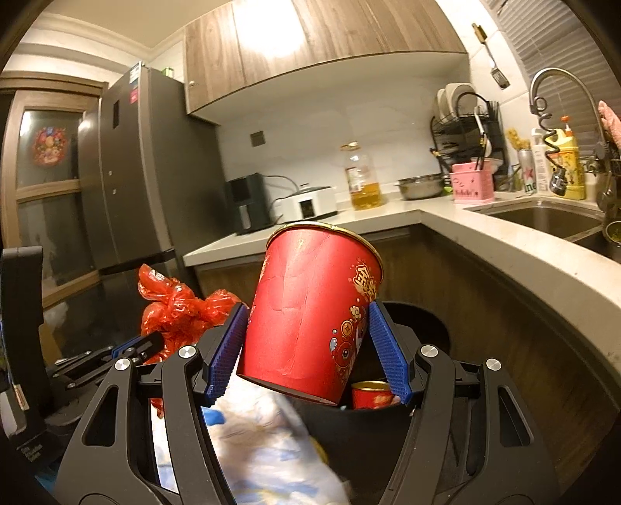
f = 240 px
Question: Which has the larger depth value, the surface at x=498, y=157 or the surface at x=356, y=120?
Answer: It's the surface at x=356, y=120.

Question: Depth check: is the surface at x=472, y=256 in front of the surface at x=114, y=211 from the camera's point of view? True or false?
Answer: true

Question: The surface at x=326, y=410 and the pale stone countertop @ x=485, y=249: which is further from the camera?
Answer: The pale stone countertop @ x=485, y=249 is deeper.

